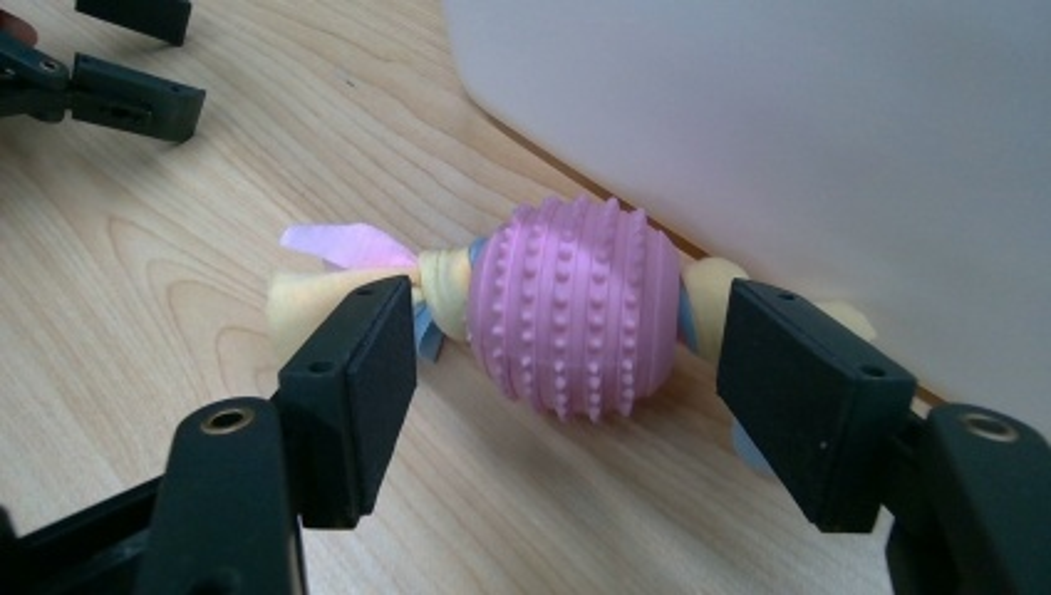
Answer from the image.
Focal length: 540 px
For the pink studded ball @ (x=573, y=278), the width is 4.2 centimetres.
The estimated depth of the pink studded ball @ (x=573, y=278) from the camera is 11.9 centimetres.
